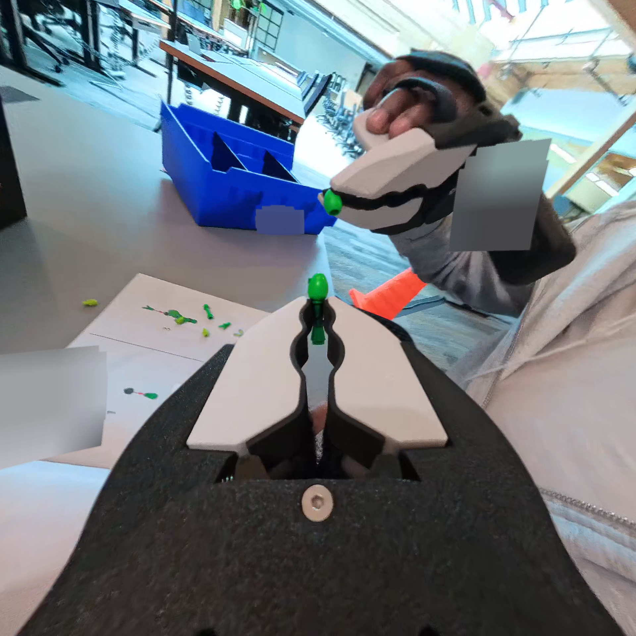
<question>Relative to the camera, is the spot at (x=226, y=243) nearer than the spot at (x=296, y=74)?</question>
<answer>yes</answer>
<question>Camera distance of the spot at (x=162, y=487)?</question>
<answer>2.2 inches</answer>
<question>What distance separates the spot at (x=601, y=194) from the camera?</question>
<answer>157.8 inches</answer>
